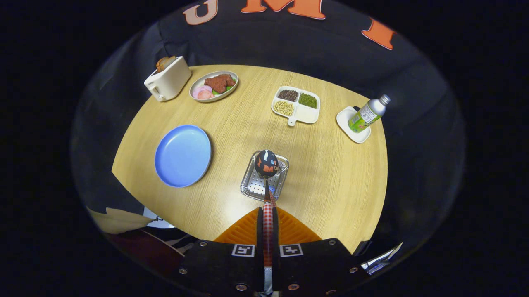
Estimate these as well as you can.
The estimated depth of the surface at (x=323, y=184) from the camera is 33 centimeters.
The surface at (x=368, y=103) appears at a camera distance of 27 centimeters.
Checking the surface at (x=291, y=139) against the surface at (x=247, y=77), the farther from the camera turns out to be the surface at (x=247, y=77).
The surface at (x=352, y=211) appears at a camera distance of 30 centimeters.
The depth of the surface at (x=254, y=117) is 39 centimeters.
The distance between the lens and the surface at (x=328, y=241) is 6 centimeters.
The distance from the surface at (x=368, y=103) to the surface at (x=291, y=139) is 26 centimeters.
